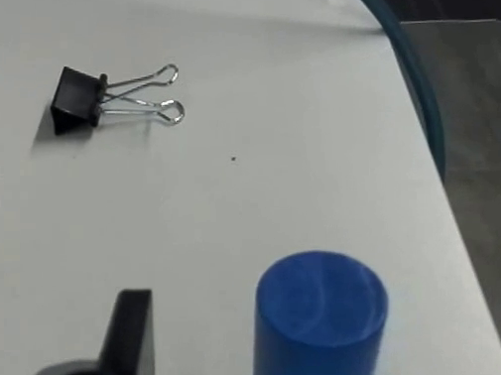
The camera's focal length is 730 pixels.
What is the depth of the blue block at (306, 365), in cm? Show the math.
Physical size: about 2.7 cm
Endpoints: (254, 362), (374, 369)
Apparent size = sqrt((374 - 254)^2 + (369 - 362)^2) = 120 px
Depth = focal length * physical size / apparent size = 730 * 2.7 / 120 = 16.4 cm
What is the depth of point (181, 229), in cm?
27.3
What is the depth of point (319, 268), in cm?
16.7
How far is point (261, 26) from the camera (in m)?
0.395
